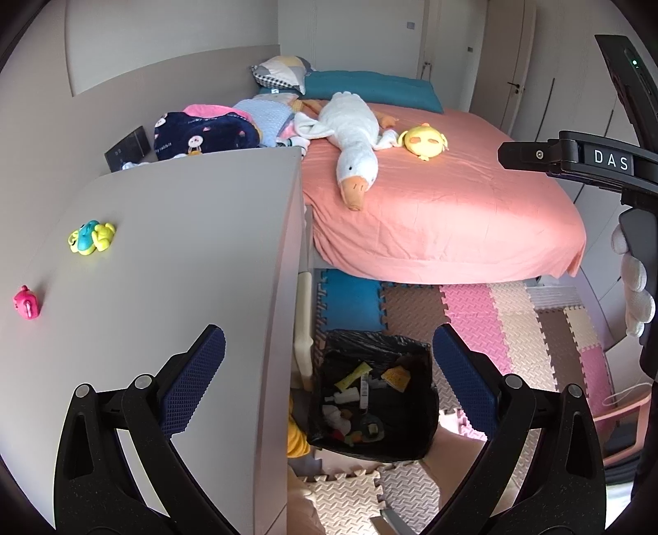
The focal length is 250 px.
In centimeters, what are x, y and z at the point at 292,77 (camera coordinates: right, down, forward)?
(-25.9, -127.1, 139.9)

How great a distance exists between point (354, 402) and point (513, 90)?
296.0cm

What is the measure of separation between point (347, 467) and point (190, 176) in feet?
2.927

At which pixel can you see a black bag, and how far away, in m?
[372,401], 0.754 m

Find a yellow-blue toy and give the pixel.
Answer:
(91, 238)

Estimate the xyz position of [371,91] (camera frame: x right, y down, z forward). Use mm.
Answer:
(299, -1220, 1509)

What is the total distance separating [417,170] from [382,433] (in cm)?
95.1

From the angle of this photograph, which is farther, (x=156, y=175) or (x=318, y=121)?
(x=318, y=121)

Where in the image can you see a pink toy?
(27,303)

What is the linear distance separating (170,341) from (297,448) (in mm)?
708

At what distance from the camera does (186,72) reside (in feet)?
2.051

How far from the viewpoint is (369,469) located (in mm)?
617

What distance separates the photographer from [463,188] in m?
0.852

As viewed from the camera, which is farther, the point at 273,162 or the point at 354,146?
the point at 354,146

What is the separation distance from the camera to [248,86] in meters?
1.318

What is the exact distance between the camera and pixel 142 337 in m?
0.165

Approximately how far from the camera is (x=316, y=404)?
0.624 m

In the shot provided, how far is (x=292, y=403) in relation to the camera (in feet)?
2.500

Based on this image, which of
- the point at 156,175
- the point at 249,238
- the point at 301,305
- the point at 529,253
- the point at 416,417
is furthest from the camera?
the point at 529,253

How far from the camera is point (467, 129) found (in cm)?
136.6
